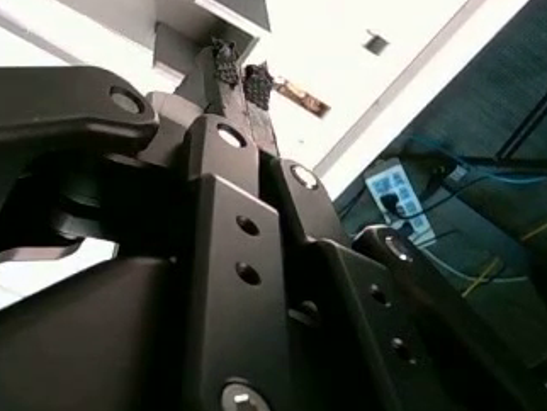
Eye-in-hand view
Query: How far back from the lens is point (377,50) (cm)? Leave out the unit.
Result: 32.8
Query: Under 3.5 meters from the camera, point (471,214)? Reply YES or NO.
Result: YES
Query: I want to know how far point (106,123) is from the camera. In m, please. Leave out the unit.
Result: 0.111
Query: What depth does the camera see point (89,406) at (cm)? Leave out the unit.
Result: 6.9
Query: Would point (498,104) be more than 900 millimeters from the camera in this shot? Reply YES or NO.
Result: YES
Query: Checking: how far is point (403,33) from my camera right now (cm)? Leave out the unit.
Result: 32.4
